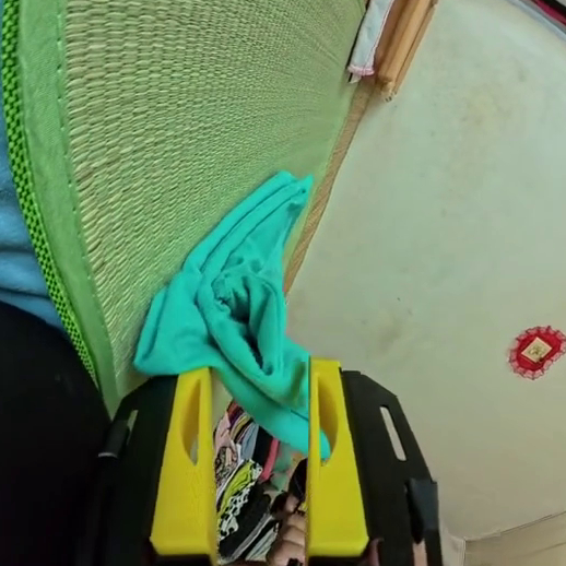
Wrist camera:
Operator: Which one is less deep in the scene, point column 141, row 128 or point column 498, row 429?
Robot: point column 141, row 128
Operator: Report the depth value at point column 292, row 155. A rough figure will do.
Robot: About 17 inches.
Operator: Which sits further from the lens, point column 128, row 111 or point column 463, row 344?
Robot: Point column 463, row 344 is farther.
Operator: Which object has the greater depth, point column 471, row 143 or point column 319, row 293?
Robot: Point column 319, row 293 is more distant.
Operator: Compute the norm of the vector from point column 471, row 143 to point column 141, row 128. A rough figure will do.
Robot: My estimate is 44 inches.
